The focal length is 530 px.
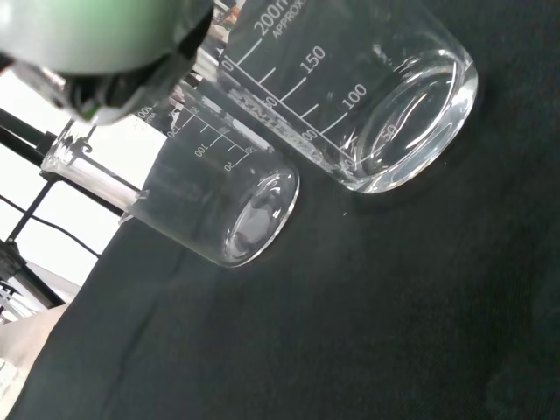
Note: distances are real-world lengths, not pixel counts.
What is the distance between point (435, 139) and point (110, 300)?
1.001 feet

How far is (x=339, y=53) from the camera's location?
6.30 inches

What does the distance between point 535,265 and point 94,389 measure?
0.276m

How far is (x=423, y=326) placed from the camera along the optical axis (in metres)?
0.140

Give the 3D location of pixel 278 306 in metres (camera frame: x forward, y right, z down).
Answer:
(0.204, -0.001, 0.037)

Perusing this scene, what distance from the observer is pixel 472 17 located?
208 mm

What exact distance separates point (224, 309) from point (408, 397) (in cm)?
12.4

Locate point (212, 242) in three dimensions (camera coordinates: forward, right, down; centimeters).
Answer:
(27.6, -3.6, 1.6)

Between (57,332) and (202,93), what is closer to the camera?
(202,93)

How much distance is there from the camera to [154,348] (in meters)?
0.281

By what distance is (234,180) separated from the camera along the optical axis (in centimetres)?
28.3

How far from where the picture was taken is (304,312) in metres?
0.188

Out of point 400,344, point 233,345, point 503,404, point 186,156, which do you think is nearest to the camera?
point 503,404

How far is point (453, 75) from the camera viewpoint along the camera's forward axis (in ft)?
0.601

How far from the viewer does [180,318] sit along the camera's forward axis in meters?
0.275

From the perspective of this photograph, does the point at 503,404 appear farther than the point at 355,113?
No

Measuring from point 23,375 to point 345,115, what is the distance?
0.516 meters

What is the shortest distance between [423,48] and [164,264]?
0.230 metres

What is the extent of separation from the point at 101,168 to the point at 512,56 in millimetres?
169

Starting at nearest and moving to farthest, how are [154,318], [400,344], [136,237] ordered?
[400,344]
[154,318]
[136,237]

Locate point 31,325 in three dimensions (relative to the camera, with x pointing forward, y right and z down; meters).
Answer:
(0.674, -0.314, 0.144)

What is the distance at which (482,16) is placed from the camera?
203mm

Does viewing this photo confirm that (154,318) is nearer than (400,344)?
No
